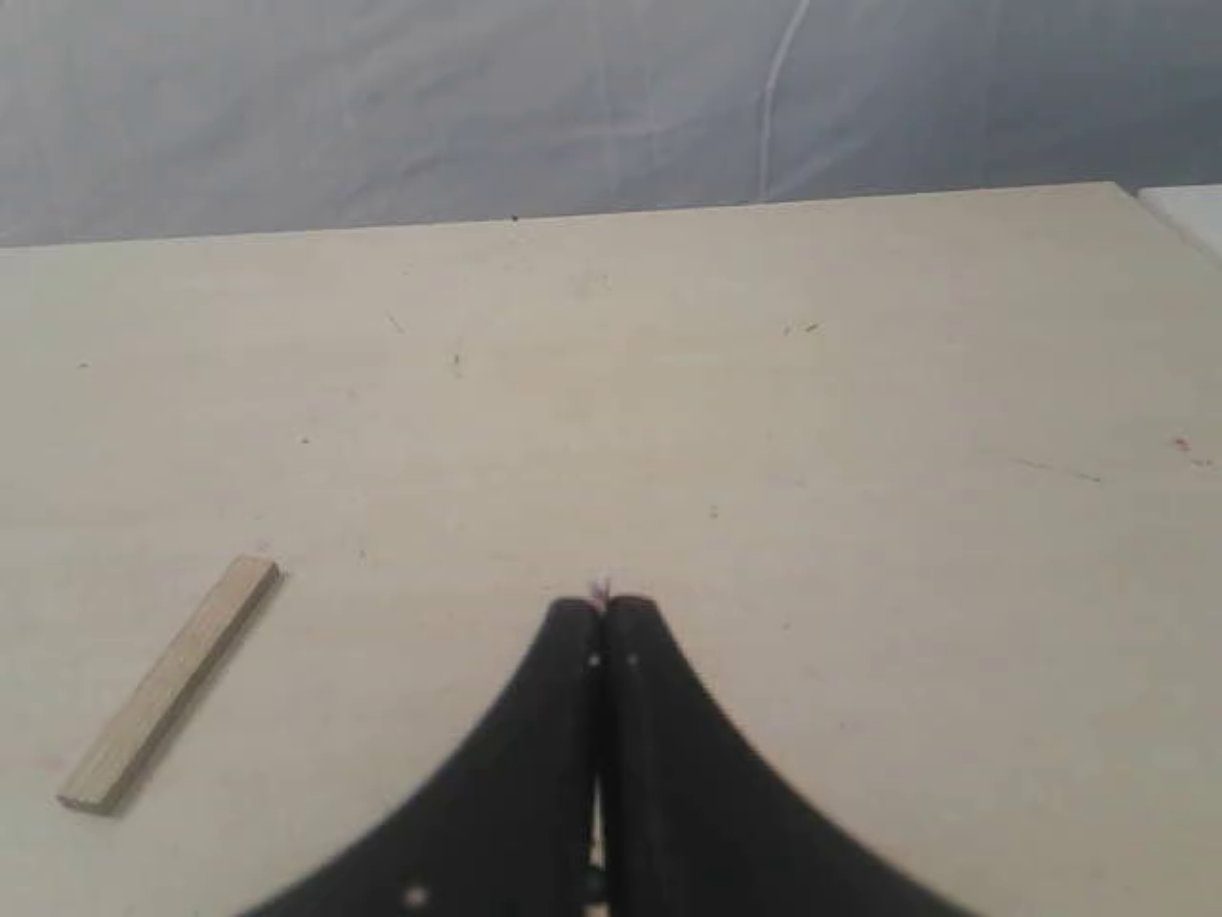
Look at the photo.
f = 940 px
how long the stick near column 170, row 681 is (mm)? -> 113
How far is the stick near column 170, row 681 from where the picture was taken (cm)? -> 34.3
